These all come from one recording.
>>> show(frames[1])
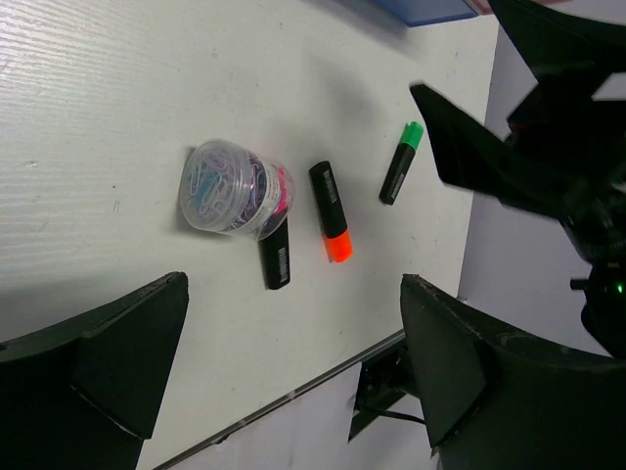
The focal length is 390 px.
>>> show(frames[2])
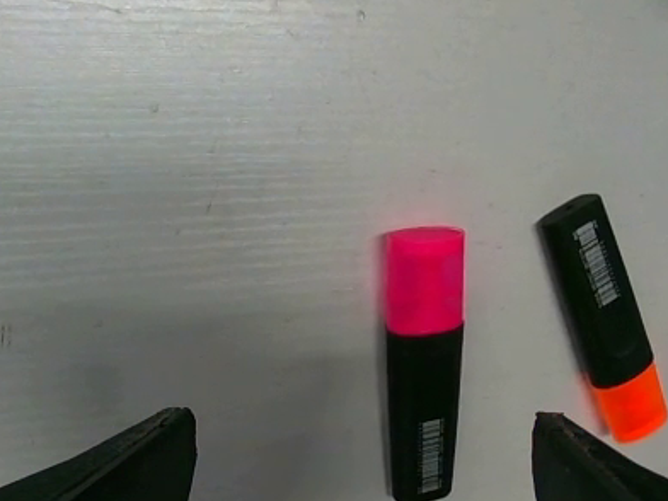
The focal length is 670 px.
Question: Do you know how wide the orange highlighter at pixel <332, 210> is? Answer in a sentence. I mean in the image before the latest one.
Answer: The width across the orange highlighter at pixel <332, 210> works out to 2.5 centimetres.

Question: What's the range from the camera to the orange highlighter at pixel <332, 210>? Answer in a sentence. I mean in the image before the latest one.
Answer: The distance from the camera to the orange highlighter at pixel <332, 210> comes out to 37.3 centimetres.

